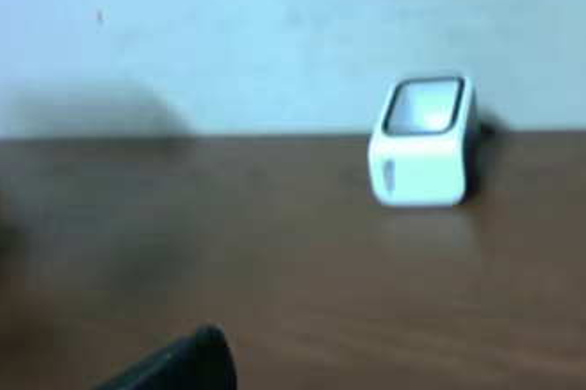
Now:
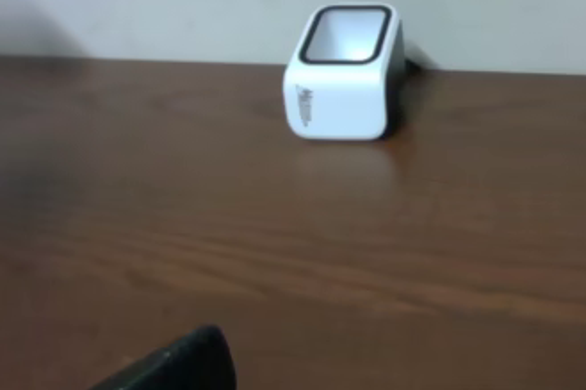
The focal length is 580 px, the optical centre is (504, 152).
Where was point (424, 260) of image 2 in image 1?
[507, 326]
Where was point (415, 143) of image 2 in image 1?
[494, 206]
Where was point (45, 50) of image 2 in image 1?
[160, 131]
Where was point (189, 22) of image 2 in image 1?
[282, 99]
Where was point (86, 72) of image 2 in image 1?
[194, 150]
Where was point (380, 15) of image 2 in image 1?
[454, 85]
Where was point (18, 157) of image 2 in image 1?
[141, 232]
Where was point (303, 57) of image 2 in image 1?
[386, 129]
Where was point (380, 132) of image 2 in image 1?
[459, 198]
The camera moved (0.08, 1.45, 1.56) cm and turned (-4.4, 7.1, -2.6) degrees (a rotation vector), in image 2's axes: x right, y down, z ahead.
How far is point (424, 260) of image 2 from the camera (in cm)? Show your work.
Match in image 1: (507, 326)
Lens distortion: small
With the camera's turn undone = (507, 326) rotated by (4.4, -7.1, 2.6) degrees = (429, 278)
Shift in y = 278 - 260 = 18 px
Pixels from centre = 278 - 152 = 126 px
Depth = (focal length * move down - pixels from centre * move ahead) / shift = (580 * 1.45 - 126 * 1.56) / 18 = (841 - 196.56) / 18 = 644.44 / 18 = 35.8 cm
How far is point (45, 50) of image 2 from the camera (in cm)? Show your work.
Match in image 1: (160, 131)
Lens distortion: too large to triangulate
Estimated depth: about 70.5 cm
